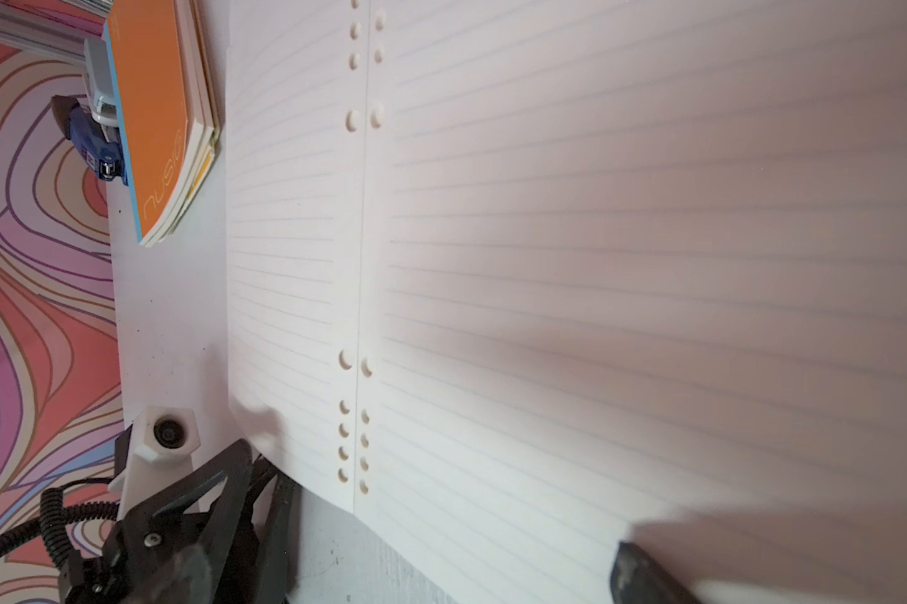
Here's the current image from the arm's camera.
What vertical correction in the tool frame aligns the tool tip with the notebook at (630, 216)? The up/down offset of the notebook at (630, 216) from the tool axis, in the gripper frame, is 6.8 cm up.
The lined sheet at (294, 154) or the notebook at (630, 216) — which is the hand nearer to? The closer one is the notebook.
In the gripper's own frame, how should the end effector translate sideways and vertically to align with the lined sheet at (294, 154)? It's 6.0 cm left and 6.9 cm up in the gripper's frame.
